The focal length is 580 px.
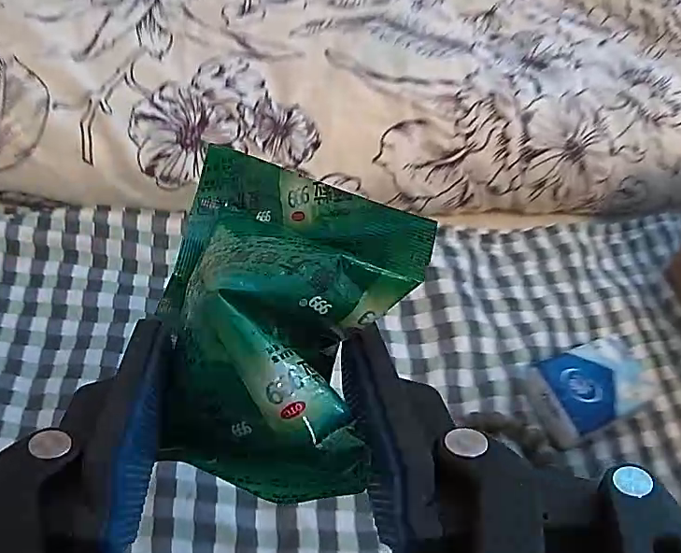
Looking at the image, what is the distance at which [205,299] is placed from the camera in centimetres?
10.3

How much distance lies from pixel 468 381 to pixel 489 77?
8.31 inches

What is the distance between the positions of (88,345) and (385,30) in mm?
294

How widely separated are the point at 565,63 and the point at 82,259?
0.388m

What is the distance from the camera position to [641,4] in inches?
18.31

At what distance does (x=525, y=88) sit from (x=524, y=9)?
12.6 centimetres

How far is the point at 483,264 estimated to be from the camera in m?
0.382

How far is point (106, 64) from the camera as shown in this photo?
34.3 centimetres

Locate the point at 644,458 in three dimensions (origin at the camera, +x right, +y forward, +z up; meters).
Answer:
(0.179, 0.293, -0.110)

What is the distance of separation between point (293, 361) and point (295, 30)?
34.7cm

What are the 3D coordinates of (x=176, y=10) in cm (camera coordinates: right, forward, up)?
(-12.3, 39.5, 20.2)

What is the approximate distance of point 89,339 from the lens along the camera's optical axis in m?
0.295

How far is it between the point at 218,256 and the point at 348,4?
369 millimetres

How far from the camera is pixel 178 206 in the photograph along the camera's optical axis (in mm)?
347

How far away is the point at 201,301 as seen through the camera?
0.343 feet

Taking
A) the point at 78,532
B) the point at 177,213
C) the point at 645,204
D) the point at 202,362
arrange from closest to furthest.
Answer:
the point at 78,532, the point at 202,362, the point at 177,213, the point at 645,204

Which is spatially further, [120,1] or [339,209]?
[120,1]

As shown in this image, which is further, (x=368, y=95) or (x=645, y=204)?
(x=645, y=204)

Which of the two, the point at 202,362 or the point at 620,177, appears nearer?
the point at 202,362

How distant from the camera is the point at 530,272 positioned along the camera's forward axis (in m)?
0.383

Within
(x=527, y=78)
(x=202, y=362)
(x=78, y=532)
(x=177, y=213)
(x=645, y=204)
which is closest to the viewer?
(x=78, y=532)

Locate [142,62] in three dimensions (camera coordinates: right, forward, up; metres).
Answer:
(-0.130, 0.347, 0.141)

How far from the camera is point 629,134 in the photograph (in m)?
0.414
